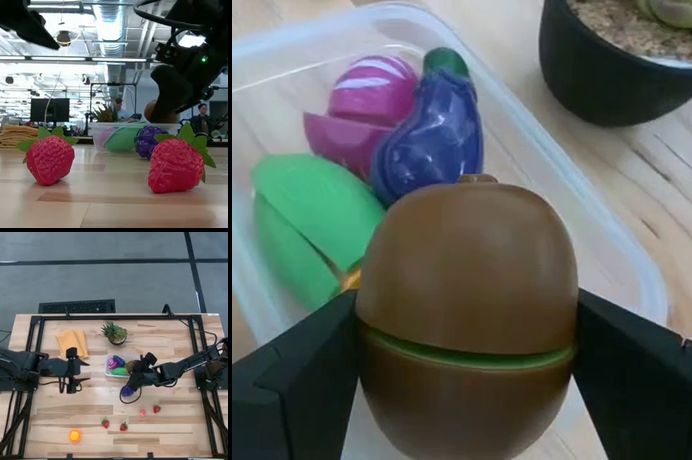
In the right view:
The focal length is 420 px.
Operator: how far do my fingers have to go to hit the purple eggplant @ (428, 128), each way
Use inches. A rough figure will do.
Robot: To touch the purple eggplant @ (428, 128), the robot must shift its gripper 0 inches left, 2 inches up and 2 inches forward.
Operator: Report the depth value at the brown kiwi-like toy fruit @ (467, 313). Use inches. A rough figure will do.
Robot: The brown kiwi-like toy fruit @ (467, 313) appears at a camera distance of 3 inches.
